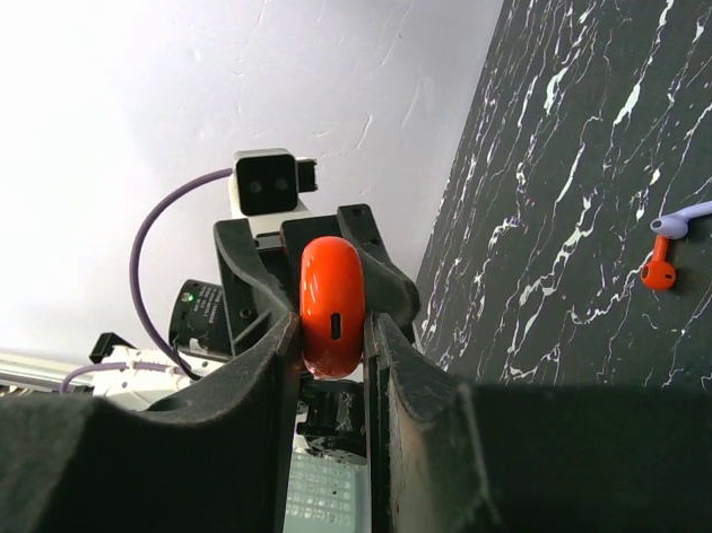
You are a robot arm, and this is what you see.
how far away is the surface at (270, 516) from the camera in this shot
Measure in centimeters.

8 cm

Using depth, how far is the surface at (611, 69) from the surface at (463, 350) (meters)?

0.29 m

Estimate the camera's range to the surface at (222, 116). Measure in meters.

0.68 m

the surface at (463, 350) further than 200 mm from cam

yes

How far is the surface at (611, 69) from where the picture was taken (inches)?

13 in

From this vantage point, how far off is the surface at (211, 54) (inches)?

26 in

